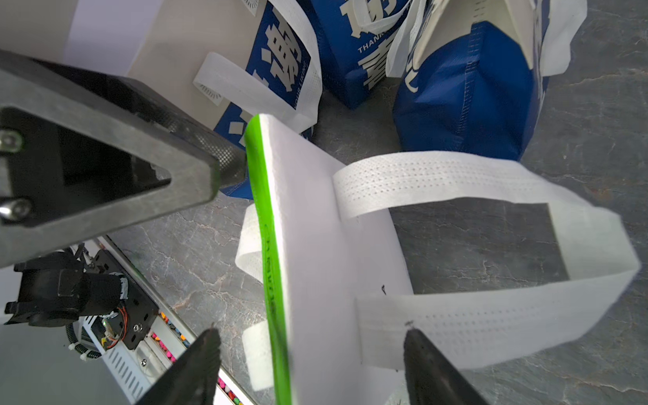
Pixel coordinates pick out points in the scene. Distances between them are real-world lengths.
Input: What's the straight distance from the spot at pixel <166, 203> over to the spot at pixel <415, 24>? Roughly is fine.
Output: approx. 24 centimetres
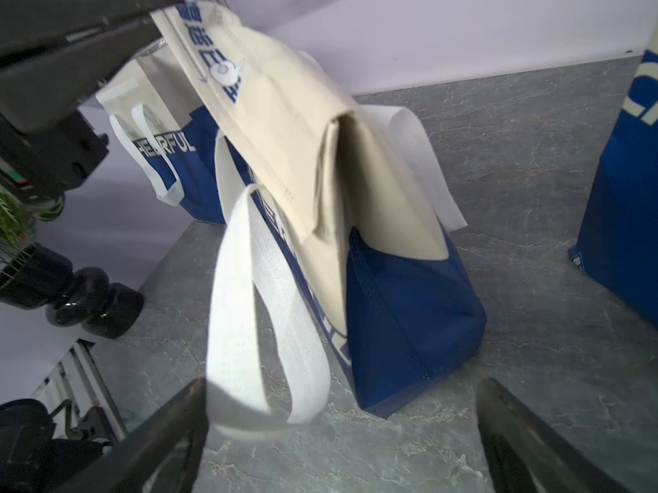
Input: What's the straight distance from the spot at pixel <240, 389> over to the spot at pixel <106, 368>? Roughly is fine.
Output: approx. 58 centimetres
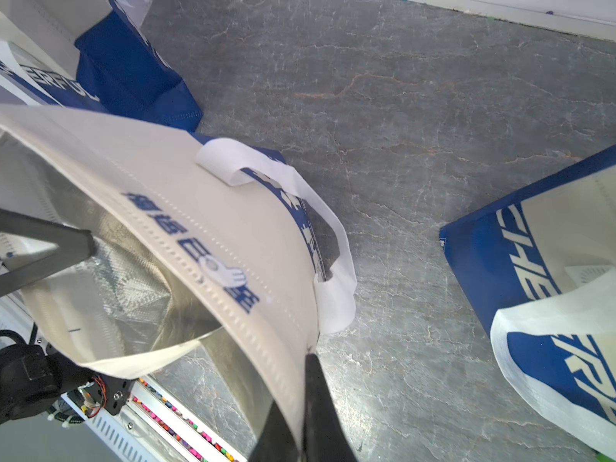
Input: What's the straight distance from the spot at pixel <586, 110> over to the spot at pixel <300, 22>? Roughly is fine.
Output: approx. 44 centimetres
